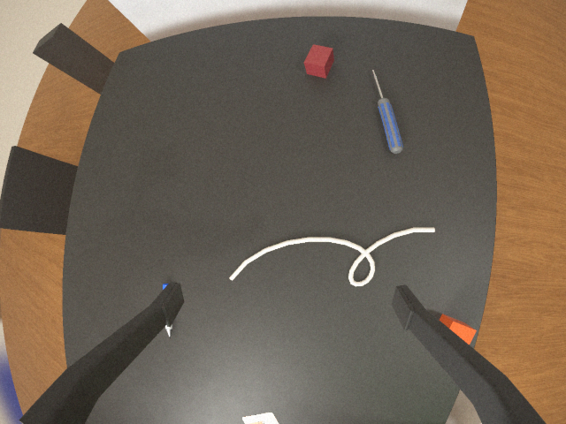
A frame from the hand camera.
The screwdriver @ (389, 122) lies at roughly 306 mm from the camera.
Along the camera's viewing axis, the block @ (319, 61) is 327 mm out.
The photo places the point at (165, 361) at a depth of 355 mm.
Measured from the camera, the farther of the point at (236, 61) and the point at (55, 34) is the point at (55, 34).
